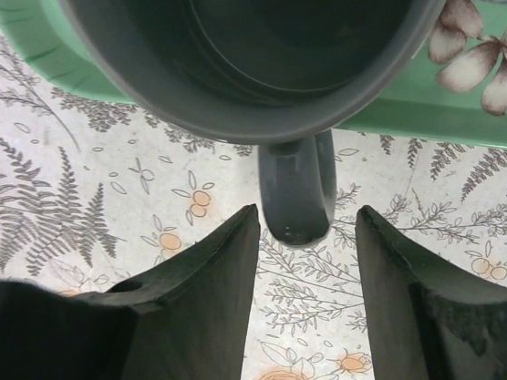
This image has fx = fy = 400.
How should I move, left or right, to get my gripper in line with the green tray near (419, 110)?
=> right
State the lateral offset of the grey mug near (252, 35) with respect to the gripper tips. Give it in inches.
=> 0.8 left
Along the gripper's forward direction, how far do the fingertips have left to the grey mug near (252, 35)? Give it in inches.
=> 2.2
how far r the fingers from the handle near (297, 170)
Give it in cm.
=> 4.9
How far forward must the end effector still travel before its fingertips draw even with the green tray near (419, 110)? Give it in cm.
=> 4.6
